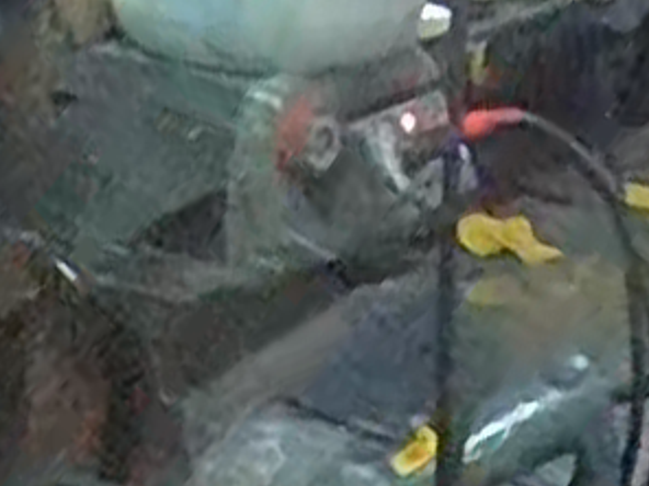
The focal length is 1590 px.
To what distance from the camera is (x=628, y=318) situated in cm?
74.4

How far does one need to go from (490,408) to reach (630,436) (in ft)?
0.256

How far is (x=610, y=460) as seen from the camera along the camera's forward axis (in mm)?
779

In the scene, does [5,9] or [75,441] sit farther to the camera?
[75,441]

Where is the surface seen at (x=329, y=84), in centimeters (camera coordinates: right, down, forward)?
(0.2, -6.8, 68.1)

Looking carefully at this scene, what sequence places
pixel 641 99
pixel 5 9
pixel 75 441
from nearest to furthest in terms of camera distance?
pixel 5 9
pixel 75 441
pixel 641 99

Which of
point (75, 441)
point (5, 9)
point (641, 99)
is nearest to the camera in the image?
point (5, 9)

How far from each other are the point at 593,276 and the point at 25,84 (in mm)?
273

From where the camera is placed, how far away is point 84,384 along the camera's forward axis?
760mm

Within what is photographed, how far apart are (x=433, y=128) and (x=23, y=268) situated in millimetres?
203

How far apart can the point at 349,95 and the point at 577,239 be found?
12.7 cm

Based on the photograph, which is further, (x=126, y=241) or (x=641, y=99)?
(x=641, y=99)

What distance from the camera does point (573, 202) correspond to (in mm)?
717

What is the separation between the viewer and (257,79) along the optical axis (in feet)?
2.221

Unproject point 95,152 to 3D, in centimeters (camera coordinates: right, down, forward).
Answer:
(-10.5, -4.2, 72.3)

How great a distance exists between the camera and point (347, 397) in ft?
2.459

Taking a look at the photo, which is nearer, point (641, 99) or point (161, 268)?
point (161, 268)

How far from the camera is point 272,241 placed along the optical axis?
713mm

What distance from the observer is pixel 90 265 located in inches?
29.13

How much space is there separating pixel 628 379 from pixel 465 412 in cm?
8.0

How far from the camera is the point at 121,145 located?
716mm

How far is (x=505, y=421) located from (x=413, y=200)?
123 mm

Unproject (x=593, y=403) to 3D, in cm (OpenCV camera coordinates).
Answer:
(12.8, 7.7, 76.2)
